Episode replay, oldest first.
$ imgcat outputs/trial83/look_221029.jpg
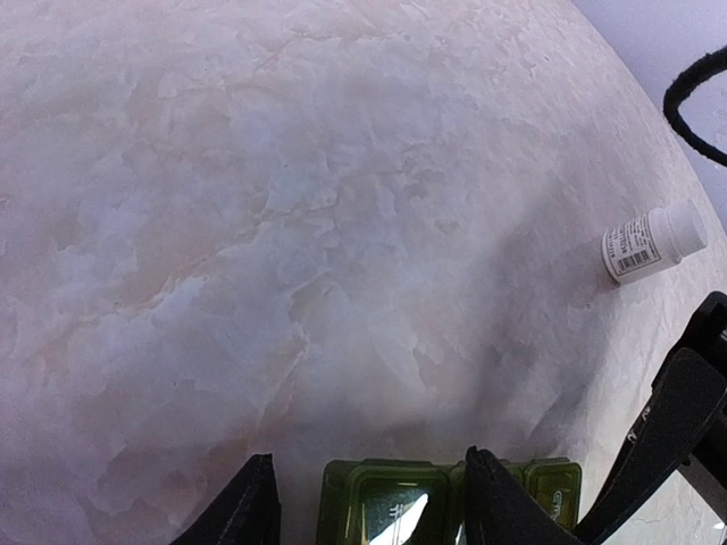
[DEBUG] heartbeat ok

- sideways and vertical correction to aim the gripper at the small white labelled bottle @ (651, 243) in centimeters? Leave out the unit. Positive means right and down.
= 15.0, -2.5
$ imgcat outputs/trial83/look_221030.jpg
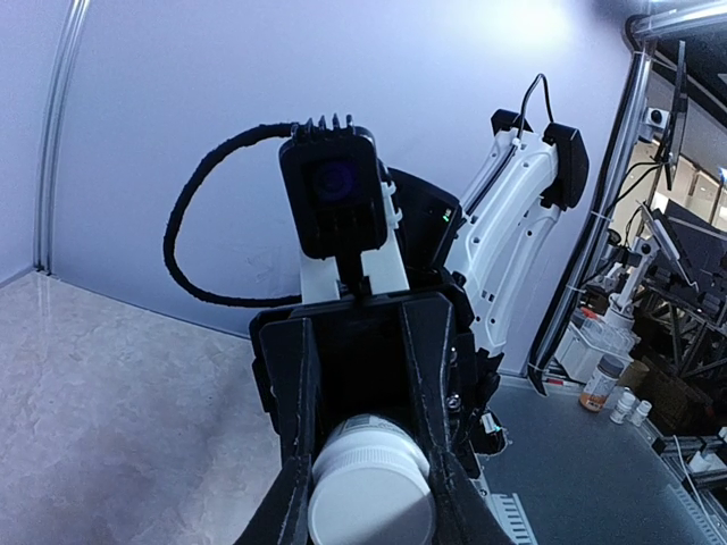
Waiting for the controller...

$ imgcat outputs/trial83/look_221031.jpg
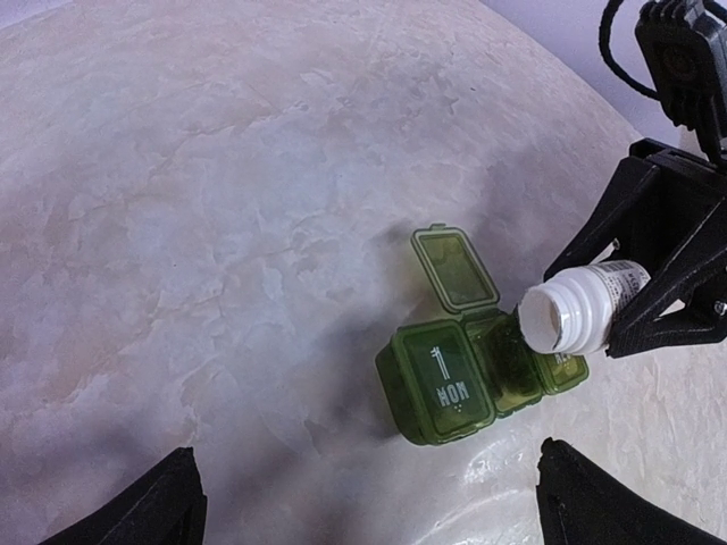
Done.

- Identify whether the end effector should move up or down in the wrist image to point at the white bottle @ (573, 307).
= up
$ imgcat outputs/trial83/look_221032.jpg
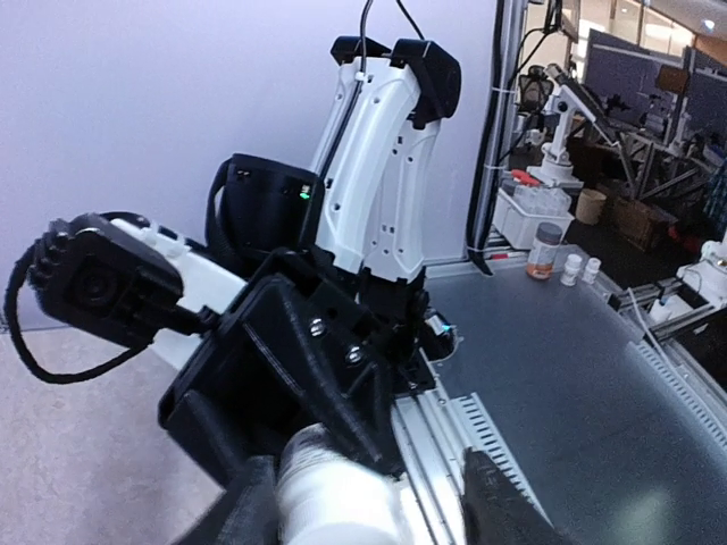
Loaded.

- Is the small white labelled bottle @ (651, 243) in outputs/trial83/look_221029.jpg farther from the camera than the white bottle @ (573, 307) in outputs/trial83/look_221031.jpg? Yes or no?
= Yes.
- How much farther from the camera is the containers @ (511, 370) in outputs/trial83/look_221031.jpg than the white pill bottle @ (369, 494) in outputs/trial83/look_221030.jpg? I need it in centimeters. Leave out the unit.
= 6.8
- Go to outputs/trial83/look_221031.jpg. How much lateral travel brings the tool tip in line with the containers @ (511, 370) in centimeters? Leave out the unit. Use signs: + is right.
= 5.3
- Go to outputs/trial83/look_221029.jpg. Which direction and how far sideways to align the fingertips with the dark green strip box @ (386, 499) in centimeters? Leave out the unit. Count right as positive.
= 0.4
